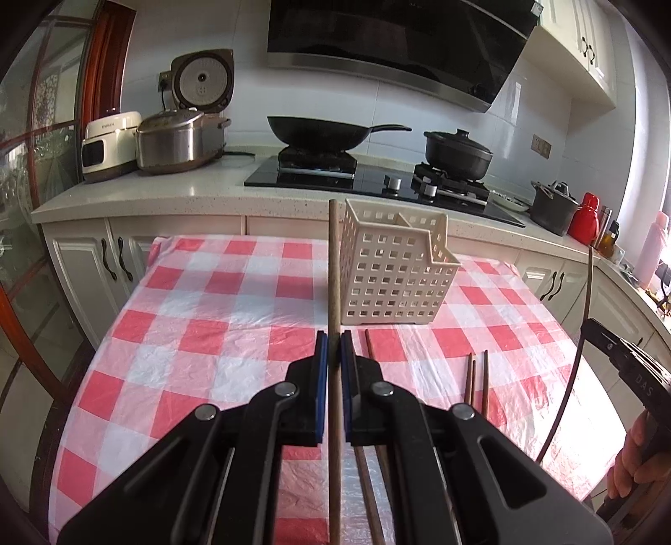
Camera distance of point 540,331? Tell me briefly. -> The estimated depth of point 540,331 from the camera is 37.4 centimeters.
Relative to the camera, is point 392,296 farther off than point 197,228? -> no
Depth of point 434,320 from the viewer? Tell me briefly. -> The range from the camera to point 434,320 is 37.5 centimeters.
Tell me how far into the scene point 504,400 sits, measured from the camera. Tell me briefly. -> Point 504,400 lies at roughly 25.3 centimeters from the camera.
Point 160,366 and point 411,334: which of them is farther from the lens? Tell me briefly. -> Comparing point 411,334 and point 160,366, the more distant object is point 411,334.
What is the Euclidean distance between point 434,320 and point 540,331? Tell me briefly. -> The direct distance between point 434,320 and point 540,331 works out to 24.6 centimeters.
